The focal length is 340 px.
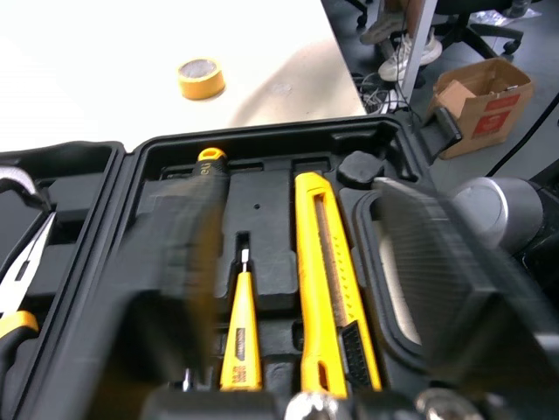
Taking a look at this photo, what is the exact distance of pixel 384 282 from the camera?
0.534 ft

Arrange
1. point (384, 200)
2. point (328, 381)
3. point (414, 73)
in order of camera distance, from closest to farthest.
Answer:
point (384, 200) < point (328, 381) < point (414, 73)

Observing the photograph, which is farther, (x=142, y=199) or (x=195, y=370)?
(x=142, y=199)

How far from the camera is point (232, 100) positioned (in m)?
0.341

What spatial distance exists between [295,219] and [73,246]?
0.411 feet

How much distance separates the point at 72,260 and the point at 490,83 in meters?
1.271

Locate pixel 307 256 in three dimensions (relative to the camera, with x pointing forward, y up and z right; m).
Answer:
(0.174, -0.024, 0.015)

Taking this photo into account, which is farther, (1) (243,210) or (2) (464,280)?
(1) (243,210)

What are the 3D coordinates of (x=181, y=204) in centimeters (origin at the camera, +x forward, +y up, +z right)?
(7.2, 0.1, -2.1)

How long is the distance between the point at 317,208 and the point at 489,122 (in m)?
1.070

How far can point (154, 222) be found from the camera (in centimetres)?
6.8

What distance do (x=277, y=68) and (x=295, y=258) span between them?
0.863ft

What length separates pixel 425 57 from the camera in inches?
47.10

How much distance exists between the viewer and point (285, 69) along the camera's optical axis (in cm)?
37.2

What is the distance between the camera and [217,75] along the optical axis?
1.113ft

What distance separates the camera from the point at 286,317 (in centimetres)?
17.3

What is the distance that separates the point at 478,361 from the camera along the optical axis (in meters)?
0.068

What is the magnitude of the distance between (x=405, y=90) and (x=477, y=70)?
22.7 centimetres

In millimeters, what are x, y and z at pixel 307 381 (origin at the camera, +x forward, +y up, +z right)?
(136, -69, 11)

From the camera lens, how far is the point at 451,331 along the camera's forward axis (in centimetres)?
6.6

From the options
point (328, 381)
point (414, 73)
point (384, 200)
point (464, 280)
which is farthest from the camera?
point (414, 73)

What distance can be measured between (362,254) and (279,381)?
72 mm

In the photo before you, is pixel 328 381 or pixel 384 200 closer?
pixel 384 200
